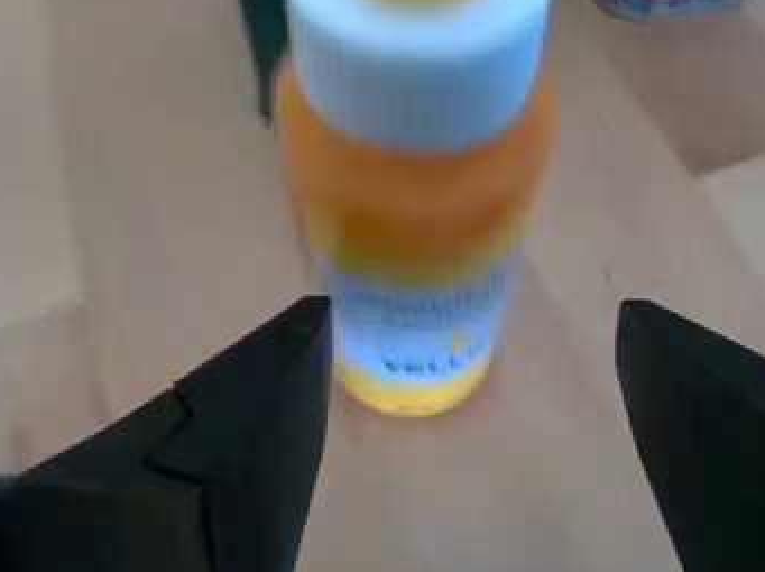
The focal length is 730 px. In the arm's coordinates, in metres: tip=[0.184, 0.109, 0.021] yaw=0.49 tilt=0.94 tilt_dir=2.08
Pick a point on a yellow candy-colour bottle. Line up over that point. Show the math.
Yellow candy-colour bottle: at (413, 95)
Spot straight below the gripper: (483, 331)
Offset right in the image ≈ -0.009 m
Offset up in the image ≈ 0.005 m
Image right, in the arm's axes = (cos(yaw), sin(yaw)) = (cos(0.49), sin(0.49)) = (0.882, 0.471)
Image up, in the arm's axes = (-sin(yaw), cos(yaw)) = (-0.471, 0.882)
Move = offset right × image right + offset up × image up = -0.009 × (0.882, 0.471) + 0.005 × (-0.471, 0.882) = (-0.010, 0.000) m
Goal = tip + move = (0.184, 0.109) + (-0.010, 0.000) = (0.174, 0.109) m
Distance to move = √((-0.010)² + 0.000²) = 0.010 m
Lined up to begin with (within 0.02 m)? 0.010 < 0.02, so yes
